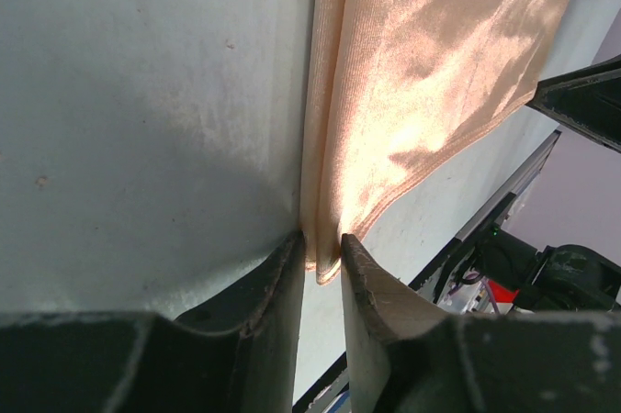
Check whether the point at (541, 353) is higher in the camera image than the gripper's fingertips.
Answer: no
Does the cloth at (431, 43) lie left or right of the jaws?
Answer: right
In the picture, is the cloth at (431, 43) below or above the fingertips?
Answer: above
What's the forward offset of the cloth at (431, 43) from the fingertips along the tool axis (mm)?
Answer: 60
